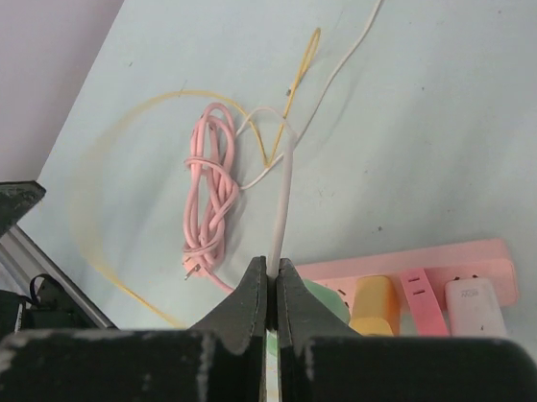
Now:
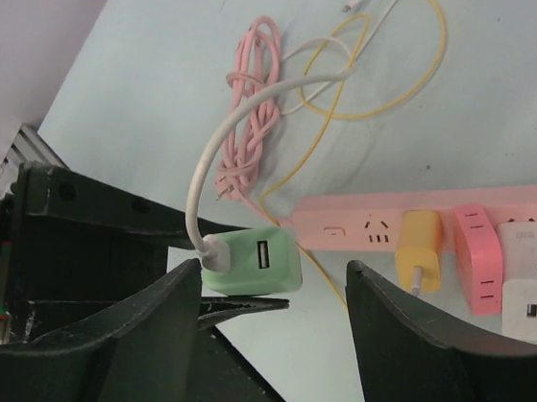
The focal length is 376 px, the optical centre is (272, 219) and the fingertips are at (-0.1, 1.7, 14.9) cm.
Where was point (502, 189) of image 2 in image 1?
[446, 247]
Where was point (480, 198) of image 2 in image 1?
[428, 258]
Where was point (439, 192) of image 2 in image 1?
[389, 255]
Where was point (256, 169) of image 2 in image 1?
[221, 245]
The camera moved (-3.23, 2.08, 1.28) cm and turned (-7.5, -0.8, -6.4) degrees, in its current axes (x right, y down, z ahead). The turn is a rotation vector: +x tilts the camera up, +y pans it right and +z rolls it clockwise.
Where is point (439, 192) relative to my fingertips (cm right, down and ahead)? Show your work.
In image 1: (389, 255)
Lens distortion: small
Without the rotation = (389, 255) rotated by (7.5, 0.8, 6.4) degrees = (392, 219)
Disparity in x = 392 - 439 = -47 px
Pixels from centre = 392 - 272 = 120 px
Depth = (focal length × move right - pixels from centre × move ahead) / disparity = (376 × (-3.23) - 120 × 1.28) / (-47) = (-1214.48 - 153.6) / (-47) = -1368.08 / (-47) = 29.1 cm
Right of the camera ≈ 13.1 cm
Down from the camera ≈ -2.1 cm
Offset = (right, down, depth) - fingertips = (13.1, -2.1, 29.1) - (-0.1, 1.7, 14.9) = (13.2, -3.8, 14.2) cm
Would the fingertips close on that exact spot? no
